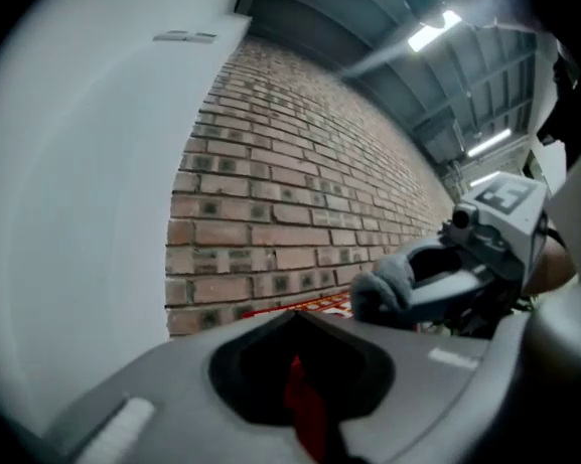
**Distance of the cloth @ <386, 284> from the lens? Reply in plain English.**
The camera is 8.8 cm from the cloth @ <386, 284>.

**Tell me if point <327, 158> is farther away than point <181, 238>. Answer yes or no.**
Yes.

